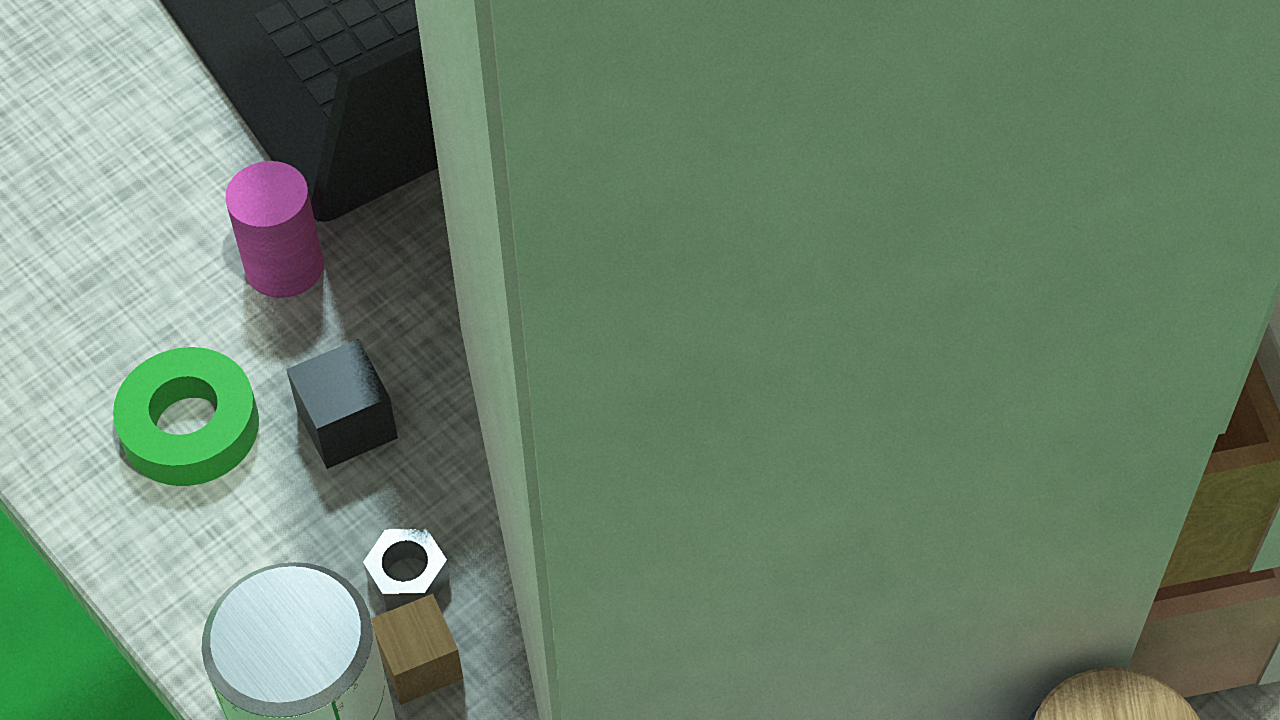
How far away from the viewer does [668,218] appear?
1.920ft

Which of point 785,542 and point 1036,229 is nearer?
point 1036,229

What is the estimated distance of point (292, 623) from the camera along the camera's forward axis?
2.874 feet

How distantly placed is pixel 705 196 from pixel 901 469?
0.577ft

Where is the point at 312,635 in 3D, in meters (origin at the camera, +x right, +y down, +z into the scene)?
(-0.126, 0.106, 0.873)

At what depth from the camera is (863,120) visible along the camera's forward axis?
568mm

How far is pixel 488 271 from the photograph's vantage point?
68.5cm

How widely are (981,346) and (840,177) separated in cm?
10.7

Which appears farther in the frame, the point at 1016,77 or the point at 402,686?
the point at 402,686

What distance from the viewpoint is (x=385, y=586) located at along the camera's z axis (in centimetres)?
100.2

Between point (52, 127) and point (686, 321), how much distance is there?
2.085 feet

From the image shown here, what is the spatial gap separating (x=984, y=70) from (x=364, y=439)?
21.43 inches

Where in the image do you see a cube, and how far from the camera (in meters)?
[342, 403], 1.032 meters

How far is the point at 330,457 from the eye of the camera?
1048 millimetres

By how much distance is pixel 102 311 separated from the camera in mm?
1105

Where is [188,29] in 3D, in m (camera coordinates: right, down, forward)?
(-0.237, -0.173, 1.188)

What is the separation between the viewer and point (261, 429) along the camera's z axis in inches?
42.01

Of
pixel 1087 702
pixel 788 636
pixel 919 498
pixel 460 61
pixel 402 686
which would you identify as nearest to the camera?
pixel 460 61
